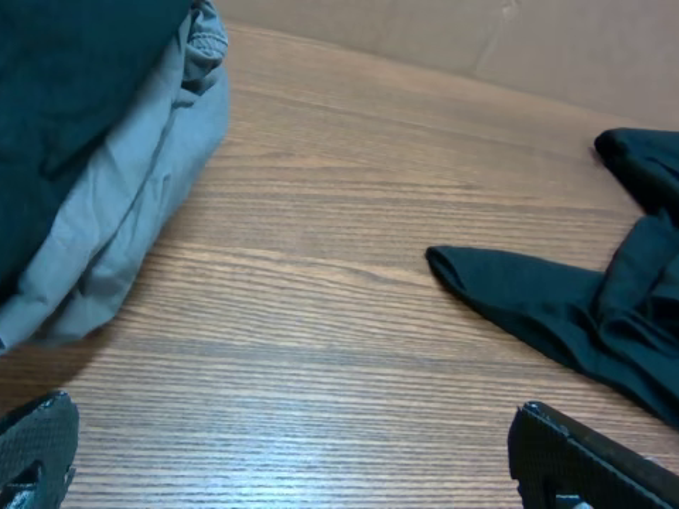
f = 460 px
(1) A person stands in front of the camera, facing it. Which of their hands, right or left, is nearer to the black fabric @ (642, 324)?
Solution: left
(2) One statement says the black fabric @ (642, 324) is right of the image centre; another says it is left. Which should be rejected, the second or the first?
Solution: the second
(3) If you push the grey garment @ (130, 191) toward the centre of the photo, on which side of it are you, right or left?
Solution: left
